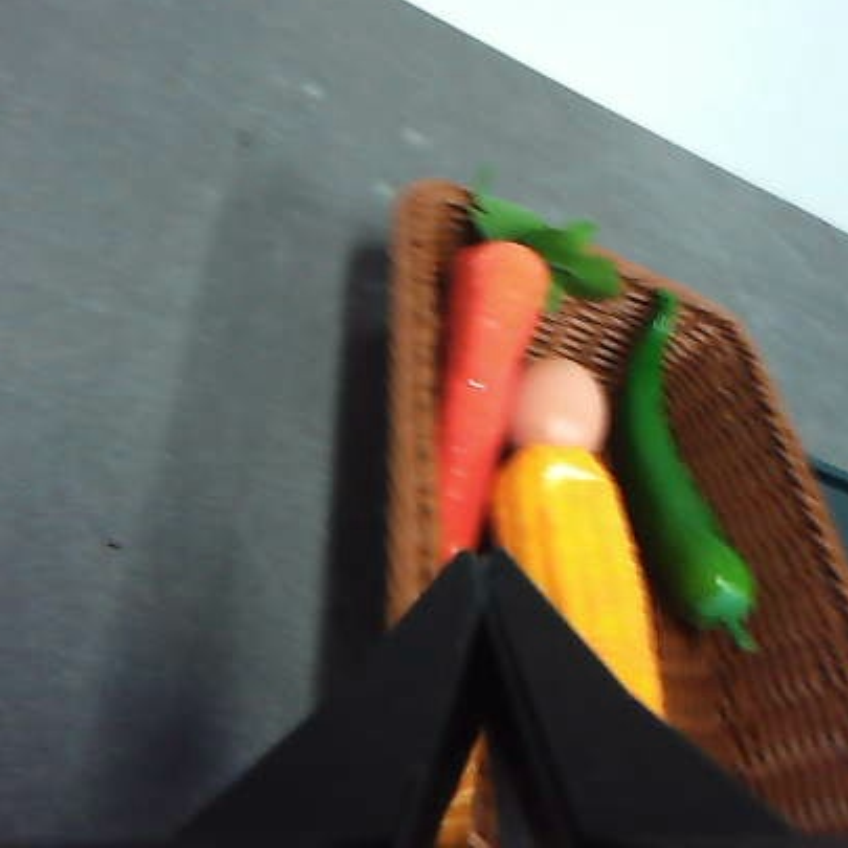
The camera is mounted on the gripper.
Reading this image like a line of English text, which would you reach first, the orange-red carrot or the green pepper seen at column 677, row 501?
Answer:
the orange-red carrot
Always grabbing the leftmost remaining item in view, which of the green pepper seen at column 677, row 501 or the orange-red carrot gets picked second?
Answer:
the green pepper
